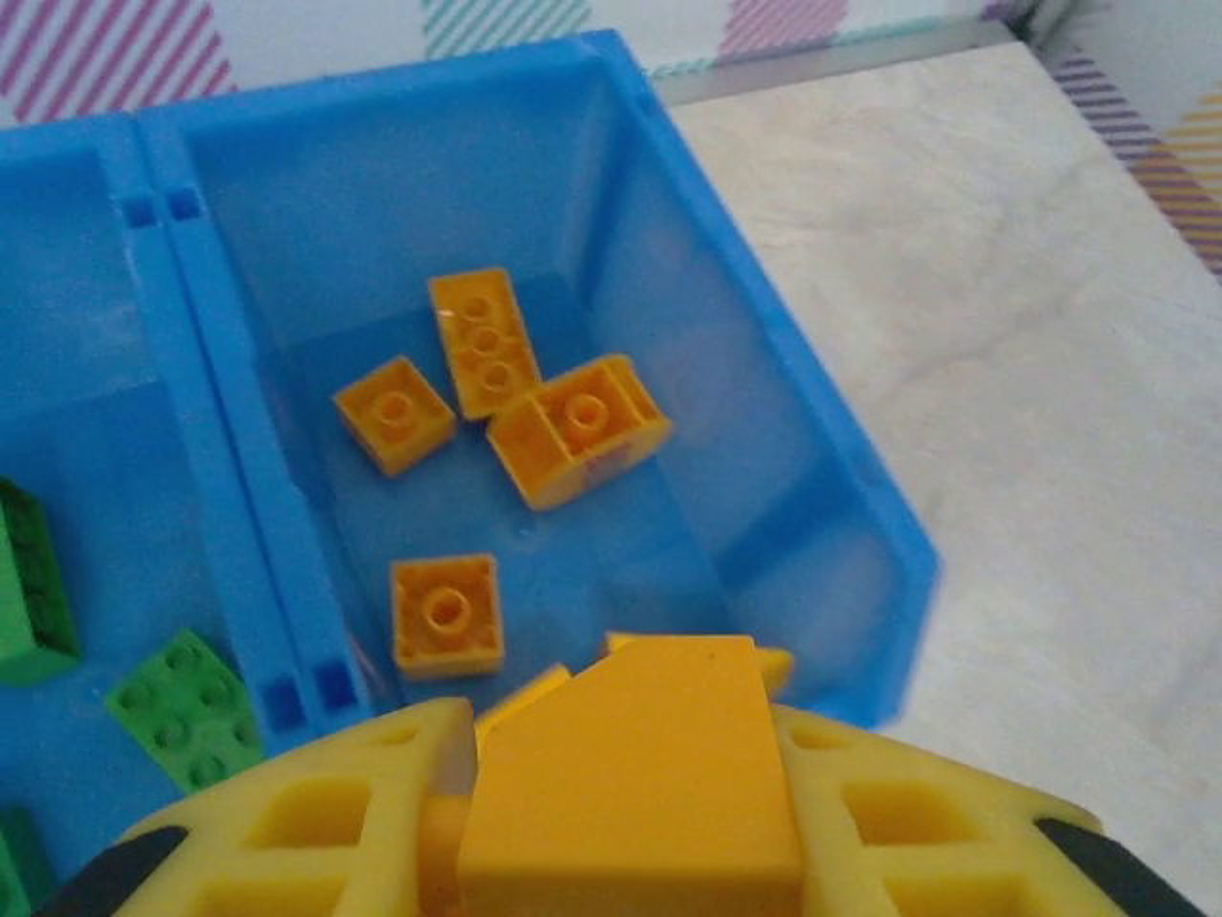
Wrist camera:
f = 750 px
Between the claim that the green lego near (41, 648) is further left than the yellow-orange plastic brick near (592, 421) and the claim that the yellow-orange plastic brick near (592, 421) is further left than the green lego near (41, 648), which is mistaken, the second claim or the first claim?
the second claim
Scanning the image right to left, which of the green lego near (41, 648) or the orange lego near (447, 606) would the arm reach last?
the green lego
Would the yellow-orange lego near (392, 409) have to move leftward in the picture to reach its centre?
no
